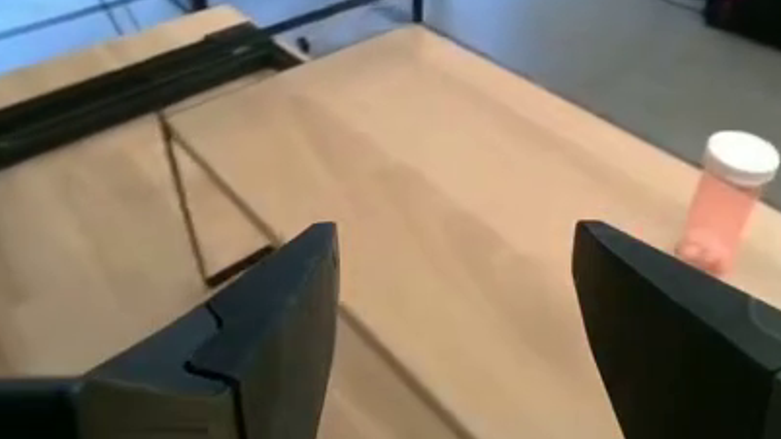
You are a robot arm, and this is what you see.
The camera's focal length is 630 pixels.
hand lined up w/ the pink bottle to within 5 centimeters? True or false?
False.
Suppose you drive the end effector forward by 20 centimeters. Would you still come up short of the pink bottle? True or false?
False.
